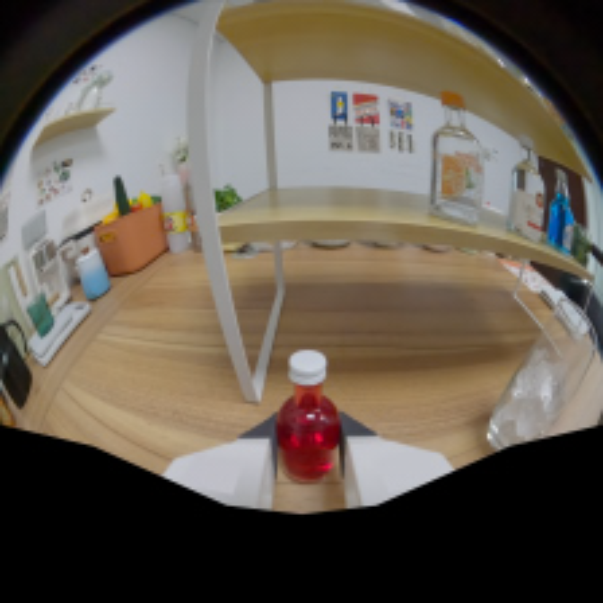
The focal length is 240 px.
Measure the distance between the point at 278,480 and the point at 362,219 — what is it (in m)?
0.181

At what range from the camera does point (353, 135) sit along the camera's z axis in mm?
1466

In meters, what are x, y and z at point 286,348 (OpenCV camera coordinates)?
(-0.017, 0.051, 0.260)

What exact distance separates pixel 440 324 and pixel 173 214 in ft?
2.050

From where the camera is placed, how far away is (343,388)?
0.691 ft

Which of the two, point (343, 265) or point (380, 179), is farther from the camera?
point (380, 179)

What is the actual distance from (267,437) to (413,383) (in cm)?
16.8

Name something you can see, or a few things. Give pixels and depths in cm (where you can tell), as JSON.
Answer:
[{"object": "orange label", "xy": [458, 165], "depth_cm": 9.6}, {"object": "small red bottle", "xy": [308, 432], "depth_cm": 10.3}, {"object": "shelf", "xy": [364, 216], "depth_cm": 11.6}, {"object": "clear glass", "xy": [545, 394]}, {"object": "wooden counter", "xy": [162, 391], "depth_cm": 20.4}]

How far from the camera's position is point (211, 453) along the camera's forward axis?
0.076 metres

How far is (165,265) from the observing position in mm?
508

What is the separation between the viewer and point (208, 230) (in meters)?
0.112

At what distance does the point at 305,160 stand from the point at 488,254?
61.05 inches

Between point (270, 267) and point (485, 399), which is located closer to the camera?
point (485, 399)

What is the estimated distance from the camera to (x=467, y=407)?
0.554ft

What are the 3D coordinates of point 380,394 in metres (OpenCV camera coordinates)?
(0.074, 0.086, 0.201)

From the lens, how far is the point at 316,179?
5.546 feet

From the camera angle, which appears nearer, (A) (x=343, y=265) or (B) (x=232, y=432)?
(B) (x=232, y=432)

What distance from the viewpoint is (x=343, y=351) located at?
25.3 cm
